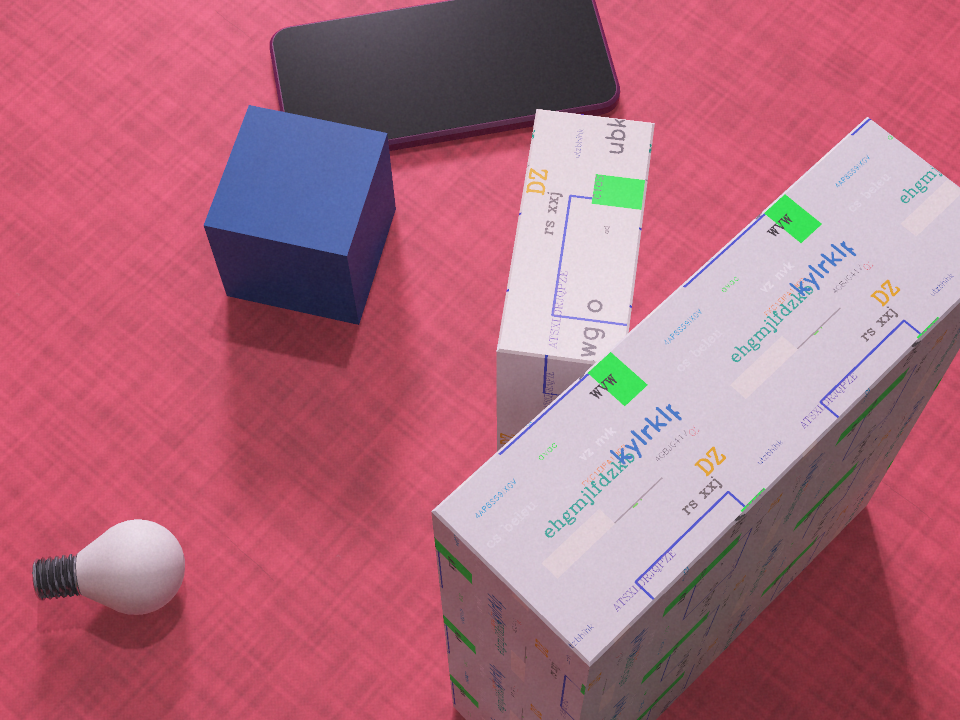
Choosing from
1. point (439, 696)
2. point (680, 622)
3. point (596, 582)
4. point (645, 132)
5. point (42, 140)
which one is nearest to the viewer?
point (596, 582)

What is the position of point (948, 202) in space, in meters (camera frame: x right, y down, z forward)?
(0.134, -0.045, 0.452)

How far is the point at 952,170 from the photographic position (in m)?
0.710

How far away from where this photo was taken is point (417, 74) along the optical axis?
0.727 m

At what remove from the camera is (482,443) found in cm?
65.5

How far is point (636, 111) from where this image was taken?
28.60 inches

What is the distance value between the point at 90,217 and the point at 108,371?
0.078m

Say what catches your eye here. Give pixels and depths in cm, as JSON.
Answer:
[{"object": "phone", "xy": [447, 68], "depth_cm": 72.8}, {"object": "block", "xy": [302, 214], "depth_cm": 63.4}]

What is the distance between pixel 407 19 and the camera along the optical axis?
741 mm

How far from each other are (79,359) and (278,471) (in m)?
0.102

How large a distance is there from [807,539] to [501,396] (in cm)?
13.4

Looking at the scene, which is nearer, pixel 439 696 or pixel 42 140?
pixel 439 696

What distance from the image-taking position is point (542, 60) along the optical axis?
0.729m

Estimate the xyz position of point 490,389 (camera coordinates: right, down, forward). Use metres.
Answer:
(0.004, 0.012, 0.666)

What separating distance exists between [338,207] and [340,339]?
6.7 cm

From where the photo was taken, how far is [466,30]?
0.737m

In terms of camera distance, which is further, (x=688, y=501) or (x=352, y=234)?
(x=352, y=234)

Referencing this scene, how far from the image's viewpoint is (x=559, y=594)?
1.321ft
